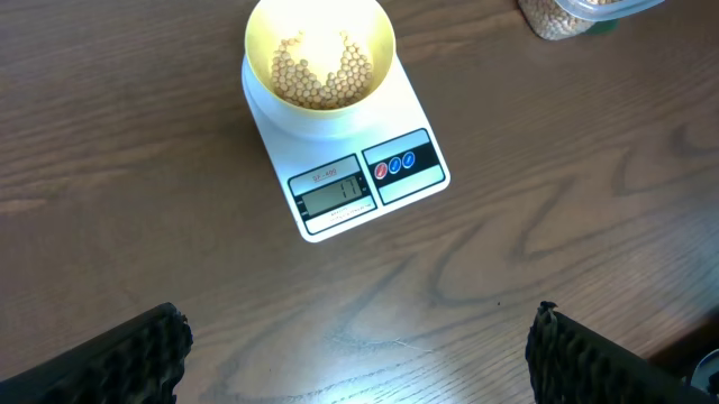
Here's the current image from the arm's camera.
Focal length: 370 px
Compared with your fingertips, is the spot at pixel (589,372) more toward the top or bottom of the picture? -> Bottom
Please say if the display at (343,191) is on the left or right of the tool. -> Left
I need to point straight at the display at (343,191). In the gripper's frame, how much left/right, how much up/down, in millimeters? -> Left: 17 mm; down: 66 mm
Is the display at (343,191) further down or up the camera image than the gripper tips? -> Up
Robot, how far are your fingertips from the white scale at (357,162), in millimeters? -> Approximately 252 mm
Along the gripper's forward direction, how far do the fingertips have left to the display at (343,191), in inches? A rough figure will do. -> Approximately 9 in
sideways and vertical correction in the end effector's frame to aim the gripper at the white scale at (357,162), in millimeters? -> Left: 4 mm; down: 43 mm
